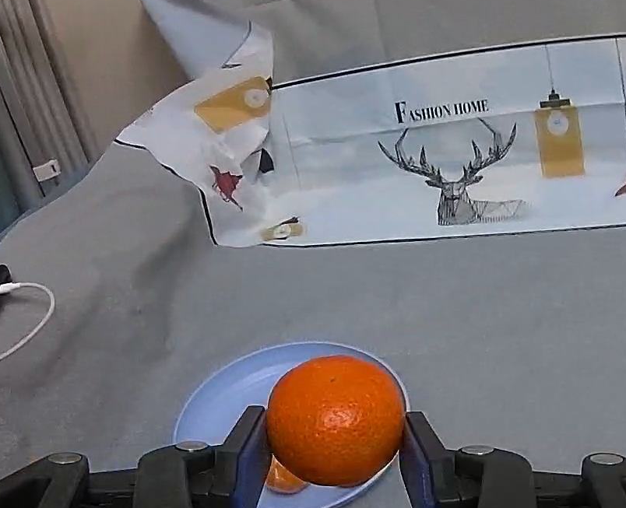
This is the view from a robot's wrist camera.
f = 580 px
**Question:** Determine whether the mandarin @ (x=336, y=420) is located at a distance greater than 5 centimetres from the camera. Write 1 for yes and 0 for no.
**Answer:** 1

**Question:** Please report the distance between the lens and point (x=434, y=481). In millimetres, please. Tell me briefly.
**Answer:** Point (x=434, y=481) is at a depth of 93 millimetres.

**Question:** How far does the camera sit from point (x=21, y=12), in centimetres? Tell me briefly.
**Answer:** The distance from the camera to point (x=21, y=12) is 99.6 centimetres.

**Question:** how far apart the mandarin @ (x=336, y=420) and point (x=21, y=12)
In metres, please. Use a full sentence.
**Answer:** The vector from the mandarin @ (x=336, y=420) to point (x=21, y=12) has a length of 1.182 metres.

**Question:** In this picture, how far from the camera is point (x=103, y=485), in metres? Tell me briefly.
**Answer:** From the lens, point (x=103, y=485) is about 0.087 metres away.

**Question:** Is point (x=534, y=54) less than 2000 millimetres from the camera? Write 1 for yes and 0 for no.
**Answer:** 1

